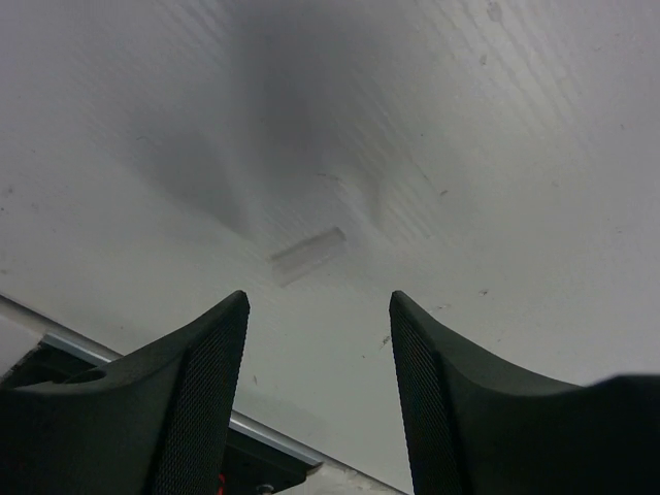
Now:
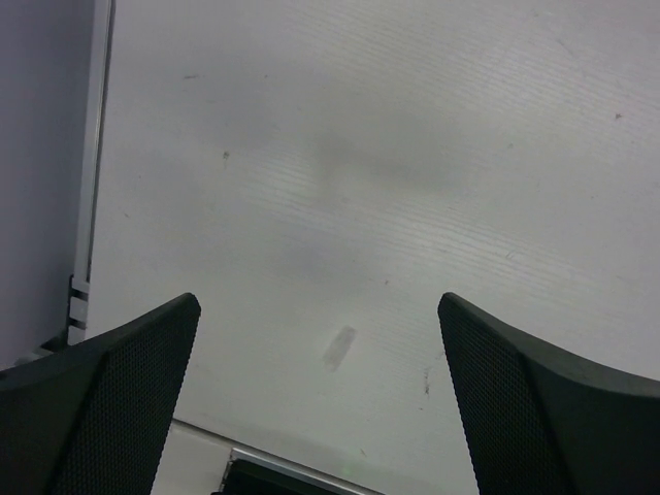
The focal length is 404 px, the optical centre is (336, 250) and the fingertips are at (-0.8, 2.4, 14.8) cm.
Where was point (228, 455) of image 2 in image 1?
[37, 341]
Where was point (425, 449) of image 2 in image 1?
[336, 393]
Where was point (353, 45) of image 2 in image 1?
out of view
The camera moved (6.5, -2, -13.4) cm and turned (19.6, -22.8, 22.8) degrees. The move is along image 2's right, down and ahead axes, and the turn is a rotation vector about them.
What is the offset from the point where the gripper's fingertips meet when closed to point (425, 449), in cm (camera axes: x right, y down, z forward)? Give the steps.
Same point in image 1: (336, 393)
Lens distortion: small
Corrected for the turn = (336, 393) rotated by (-19.6, 22.8, -22.8) degrees = (638, 555)
Disparity in x = 638 − 425 = 213 px
Pixels from centre = 638 − 336 = 302 px
Depth = (focal length × move right − pixels from centre × move ahead) ÷ disparity = (404 × 6.5 − 302 × (-13.4)) ÷ 213 = (2626 − (-4046.8)) ÷ 213 = 6672.8 ÷ 213 = 31.3 cm
Right of the camera ≈ 7.0 cm
Down from the camera ≈ 15.6 cm
From the fingertips = (right, down, depth) − fingertips = (7.0, 15.6, 31.3) − (-0.8, 2.4, 14.8) = (7.8, 13.2, 16.5) cm
Between the fingers? no
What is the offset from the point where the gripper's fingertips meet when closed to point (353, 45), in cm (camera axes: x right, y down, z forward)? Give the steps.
Same point in image 1: out of view, so can't triangulate
Estimated depth ≈ 21.8 cm
Right of the camera = (x − centre x) × depth ÷ focal length = (353 − 336) × 21.8 ÷ 404 = 0.9 cm
Down from the camera = (y − centre y) × depth ÷ focal length = (45 − 250) × 21.8 ÷ 404 = -11.1 cm
From the fingertips = (right, down, depth) − fingertips = (0.9, -11.1, 21.8) − (-0.8, 2.4, 14.8) = (1.7, -13.5, 7.0) cm
Between the fingers? no
